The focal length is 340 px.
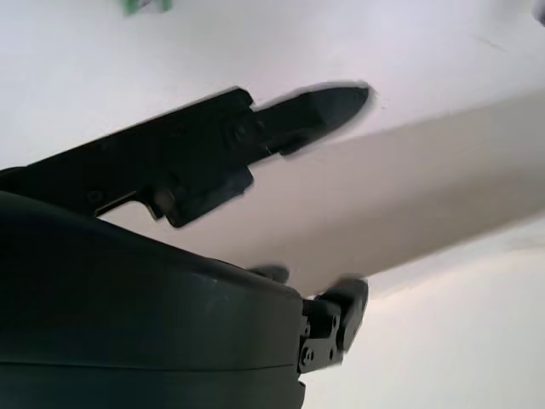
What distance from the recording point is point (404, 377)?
0.702 m

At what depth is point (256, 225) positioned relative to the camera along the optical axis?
617 millimetres

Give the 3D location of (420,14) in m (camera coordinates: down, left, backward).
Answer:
(-0.221, -0.163, -0.383)

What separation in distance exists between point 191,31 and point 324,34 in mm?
147

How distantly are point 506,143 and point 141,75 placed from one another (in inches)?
25.20

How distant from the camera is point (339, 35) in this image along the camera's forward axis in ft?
1.251

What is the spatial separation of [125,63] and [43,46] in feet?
0.228

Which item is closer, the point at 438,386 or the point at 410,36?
the point at 410,36

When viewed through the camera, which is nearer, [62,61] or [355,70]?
[62,61]

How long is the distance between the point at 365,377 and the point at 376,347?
6.6 cm

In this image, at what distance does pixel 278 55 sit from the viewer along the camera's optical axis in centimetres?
38.6

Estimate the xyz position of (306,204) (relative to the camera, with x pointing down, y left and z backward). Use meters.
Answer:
(-0.001, -0.050, -0.629)

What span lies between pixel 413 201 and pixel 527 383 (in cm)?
47.5

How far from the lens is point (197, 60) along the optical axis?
1.189 ft

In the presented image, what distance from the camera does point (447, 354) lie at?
707 mm

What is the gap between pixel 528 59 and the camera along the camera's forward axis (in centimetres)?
52.3

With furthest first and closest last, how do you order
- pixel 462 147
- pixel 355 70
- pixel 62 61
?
pixel 462 147 > pixel 355 70 > pixel 62 61

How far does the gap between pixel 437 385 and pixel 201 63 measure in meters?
0.758

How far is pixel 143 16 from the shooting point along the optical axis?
1.007 ft

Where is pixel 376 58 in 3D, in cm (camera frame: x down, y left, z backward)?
(-19.0, -12.6, -43.1)

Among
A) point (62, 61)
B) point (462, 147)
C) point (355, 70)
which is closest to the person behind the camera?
point (62, 61)

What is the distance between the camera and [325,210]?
0.630 meters
